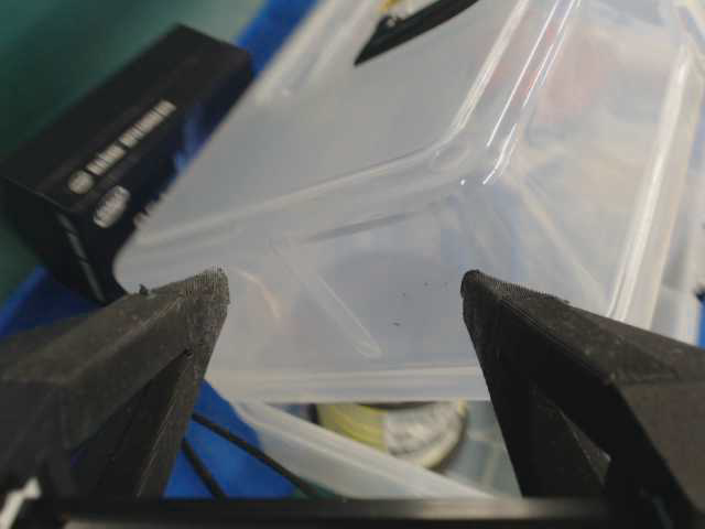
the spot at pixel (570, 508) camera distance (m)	0.088
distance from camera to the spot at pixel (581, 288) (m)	0.419
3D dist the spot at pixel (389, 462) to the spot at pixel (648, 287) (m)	0.169
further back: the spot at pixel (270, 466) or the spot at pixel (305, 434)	spot at pixel (270, 466)
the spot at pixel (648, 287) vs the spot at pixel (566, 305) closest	spot at pixel (566, 305)
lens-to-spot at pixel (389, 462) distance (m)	0.279
